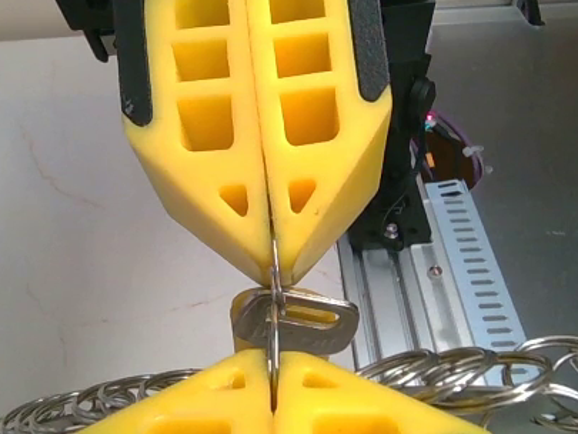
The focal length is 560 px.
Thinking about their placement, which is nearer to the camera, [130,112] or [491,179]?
[130,112]

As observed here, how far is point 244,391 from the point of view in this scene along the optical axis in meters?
0.08

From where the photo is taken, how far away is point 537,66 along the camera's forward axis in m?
0.66

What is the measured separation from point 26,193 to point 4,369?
188mm

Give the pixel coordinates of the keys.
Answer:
(306,326)

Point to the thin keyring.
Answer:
(274,291)

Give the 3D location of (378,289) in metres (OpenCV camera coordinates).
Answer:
(0.073, 0.058, 0.466)

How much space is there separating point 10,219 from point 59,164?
7.8 cm

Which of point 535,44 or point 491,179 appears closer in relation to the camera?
point 491,179

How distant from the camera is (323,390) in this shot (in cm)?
7.9

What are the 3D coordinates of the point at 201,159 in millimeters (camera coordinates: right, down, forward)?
(-16, -11, 101)

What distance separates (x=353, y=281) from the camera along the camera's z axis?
472 millimetres

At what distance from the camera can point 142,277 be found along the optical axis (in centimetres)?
47.7

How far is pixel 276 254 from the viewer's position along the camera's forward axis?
99mm

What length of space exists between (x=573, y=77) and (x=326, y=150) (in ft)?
2.12

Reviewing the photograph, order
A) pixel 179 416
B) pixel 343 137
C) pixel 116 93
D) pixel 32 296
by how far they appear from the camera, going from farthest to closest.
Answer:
pixel 116 93, pixel 32 296, pixel 343 137, pixel 179 416

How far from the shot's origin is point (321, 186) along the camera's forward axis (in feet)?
0.33

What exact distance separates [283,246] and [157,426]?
0.04 meters

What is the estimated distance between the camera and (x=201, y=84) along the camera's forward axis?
0.10m
